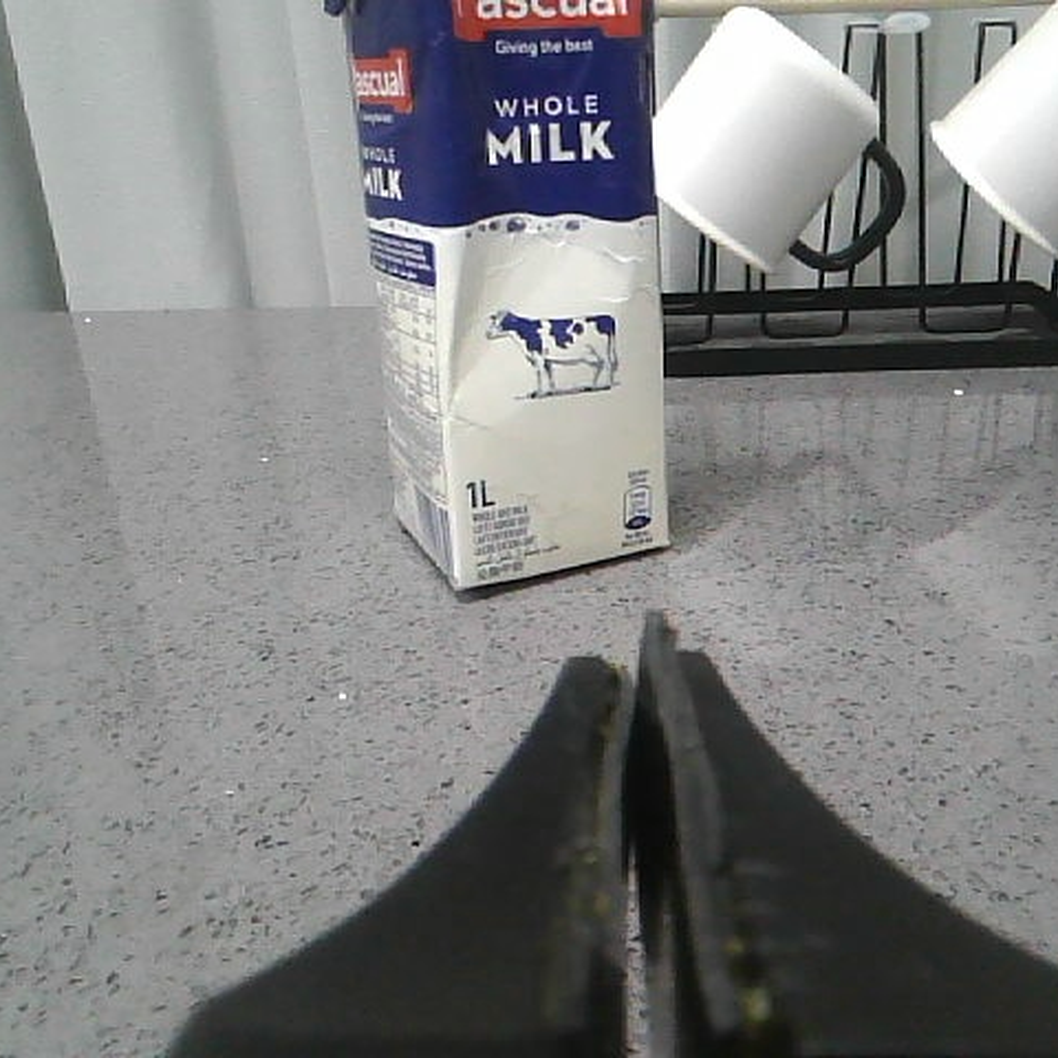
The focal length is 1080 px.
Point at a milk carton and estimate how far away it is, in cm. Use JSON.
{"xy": [514, 287], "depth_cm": 30.5}
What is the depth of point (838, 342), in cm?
55.0
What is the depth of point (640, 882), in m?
0.108
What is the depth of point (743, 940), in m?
0.065
